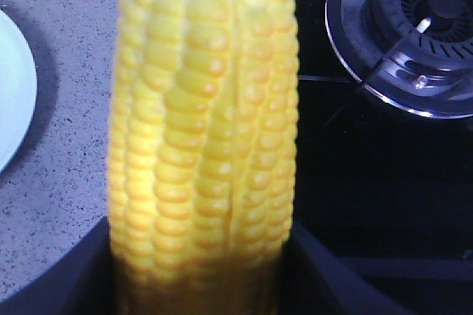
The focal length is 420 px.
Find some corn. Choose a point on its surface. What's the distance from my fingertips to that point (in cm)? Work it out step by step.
Where the fingertips would meet: at (202, 247), depth ≈ 12.0 cm
Corn: at (204, 104), depth ≈ 8.3 cm
Forward = object depth − fingertip depth = 8.3 − 12.0 = -3.7 cm
Right of the fingertips ≈ 0.0 cm
Down from the fingertips ≈ -3.8 cm
Total distance = √(forward² + right² + down²) = √((-3.7)² + 0.0² + (-3.8)²) = 5.3 cm
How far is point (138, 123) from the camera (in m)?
0.086
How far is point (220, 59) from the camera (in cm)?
8.1
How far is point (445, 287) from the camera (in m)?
0.294
